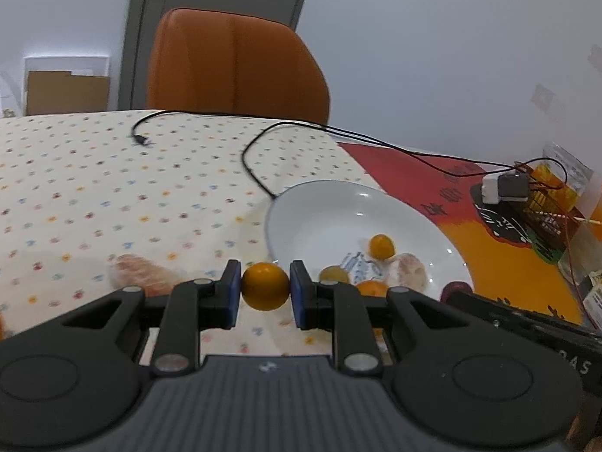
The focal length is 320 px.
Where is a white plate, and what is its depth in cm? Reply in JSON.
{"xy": [314, 205], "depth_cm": 30.8}
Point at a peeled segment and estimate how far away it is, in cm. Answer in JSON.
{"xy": [139, 270], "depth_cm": 20.3}
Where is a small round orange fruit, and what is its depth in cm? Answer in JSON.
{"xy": [265, 287], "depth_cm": 12.6}
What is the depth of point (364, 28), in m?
1.113
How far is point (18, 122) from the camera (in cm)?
33.9
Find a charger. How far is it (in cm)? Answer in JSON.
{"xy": [505, 187], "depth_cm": 47.4}
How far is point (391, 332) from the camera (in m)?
0.083
